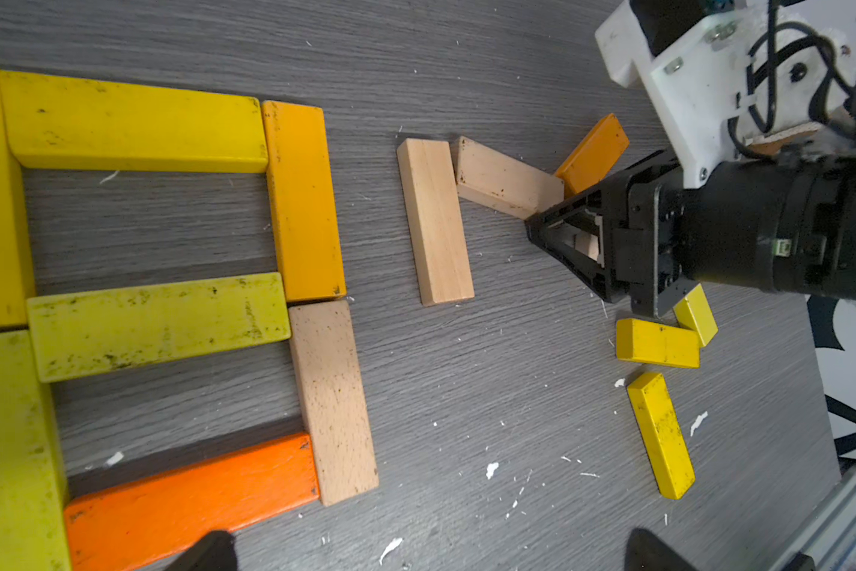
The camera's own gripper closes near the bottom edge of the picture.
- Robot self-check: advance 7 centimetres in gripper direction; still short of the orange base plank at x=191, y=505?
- nope
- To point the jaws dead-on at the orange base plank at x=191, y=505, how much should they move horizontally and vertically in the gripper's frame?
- left by 9.2 centimetres; down by 4.5 centimetres
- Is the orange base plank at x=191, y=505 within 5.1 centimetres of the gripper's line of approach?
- nope
